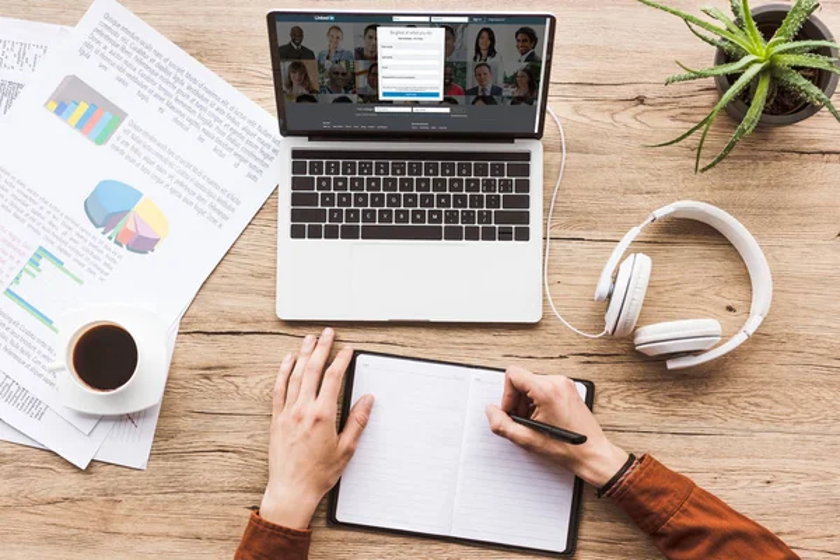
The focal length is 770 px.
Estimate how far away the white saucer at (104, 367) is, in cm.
100.4
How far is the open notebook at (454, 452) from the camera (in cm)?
101.3
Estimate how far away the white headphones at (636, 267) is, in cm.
97.7
